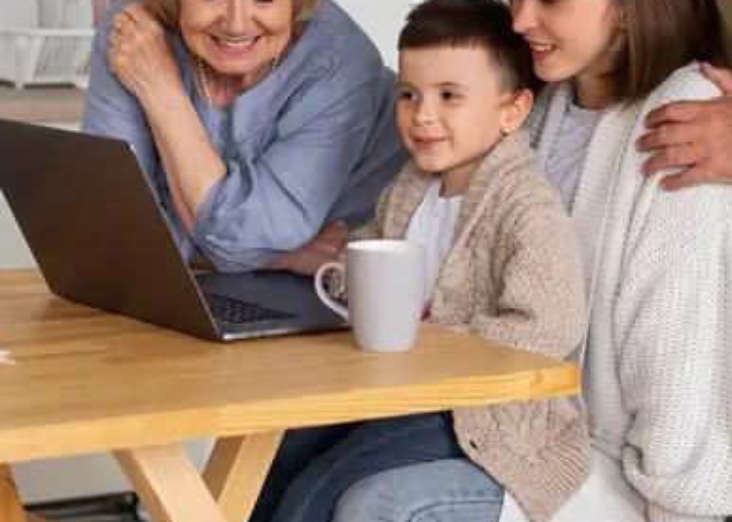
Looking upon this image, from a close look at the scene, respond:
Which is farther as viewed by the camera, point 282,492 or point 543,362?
point 282,492

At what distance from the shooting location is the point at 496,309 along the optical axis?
2320mm

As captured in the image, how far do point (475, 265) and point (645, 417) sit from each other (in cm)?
25

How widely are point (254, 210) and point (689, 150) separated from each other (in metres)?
0.54

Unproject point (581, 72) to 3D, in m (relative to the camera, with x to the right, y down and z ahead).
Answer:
(0.25, -0.21, 2.41)

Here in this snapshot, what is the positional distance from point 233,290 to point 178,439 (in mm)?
536

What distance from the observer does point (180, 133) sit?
8.23 feet

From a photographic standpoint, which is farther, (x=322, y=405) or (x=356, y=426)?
(x=356, y=426)

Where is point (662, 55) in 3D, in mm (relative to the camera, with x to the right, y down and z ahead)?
(329, -227, 2343)

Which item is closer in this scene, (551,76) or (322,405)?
(322,405)

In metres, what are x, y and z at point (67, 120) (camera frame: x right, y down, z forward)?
(-0.58, -0.27, 4.06)

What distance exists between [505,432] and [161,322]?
0.39m

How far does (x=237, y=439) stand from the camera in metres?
2.25

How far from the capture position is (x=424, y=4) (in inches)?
94.9

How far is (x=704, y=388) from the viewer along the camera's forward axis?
2.26 metres

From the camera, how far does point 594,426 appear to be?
2.36m

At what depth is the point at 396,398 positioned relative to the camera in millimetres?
2007

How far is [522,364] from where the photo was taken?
2119mm

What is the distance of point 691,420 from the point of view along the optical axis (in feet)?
7.40

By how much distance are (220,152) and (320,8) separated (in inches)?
8.8

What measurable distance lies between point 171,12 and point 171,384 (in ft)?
2.38
